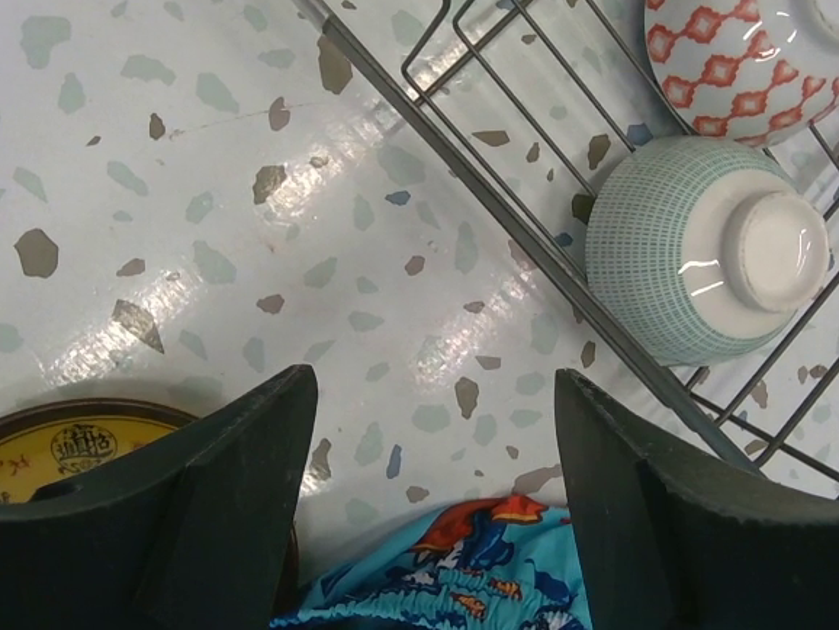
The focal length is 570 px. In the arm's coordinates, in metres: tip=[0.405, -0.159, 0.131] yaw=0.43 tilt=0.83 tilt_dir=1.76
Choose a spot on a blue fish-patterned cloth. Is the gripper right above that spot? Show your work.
Blue fish-patterned cloth: at (482, 563)
Going straight down, the gripper lands at: (378, 329)
Offset right in the image ≈ 0.043 m
Offset up in the image ≈ -0.105 m
Image right, in the arm's axes = (cos(yaw), sin(yaw)) = (cos(0.43), sin(0.43)) = (0.909, 0.417)
Image up, in the arm's axes = (-sin(yaw), cos(yaw)) = (-0.417, 0.909)
Move = offset right * image right + offset up * image up = 0.043 * (0.909, 0.417) + (-0.105) * (-0.417, 0.909) = (0.083, -0.078) m
Goal = tip + move = (0.405, -0.159) + (0.083, -0.078) = (0.488, -0.237) m
Length of the move = sqrt(0.083^2 + (-0.078)^2) = 0.114 m
Lined up (within 0.02 m)? 0.114 >= 0.02, so no
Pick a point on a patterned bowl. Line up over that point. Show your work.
Patterned bowl: at (767, 23)
Going straight down, the gripper lands at: (378, 329)
Offset right in the image ≈ 0.150 m
Offset up in the image ≈ 0.129 m
Image right, in the arm's axes = (cos(yaw), sin(yaw)) = (cos(0.43), sin(0.43)) = (0.909, 0.417)
Image up, in the arm's axes = (-sin(yaw), cos(yaw)) = (-0.417, 0.909)
Move = offset right * image right + offset up * image up = 0.150 * (0.909, 0.417) + 0.129 * (-0.417, 0.909) = (0.083, 0.180) m
Goal = tip + move = (0.405, -0.159) + (0.083, 0.180) = (0.488, 0.021) m
Length of the move = sqrt(0.083^2 + 0.180^2) = 0.198 m
Lined up to begin with (within 0.02 m)? 0.198 >= 0.02, so no
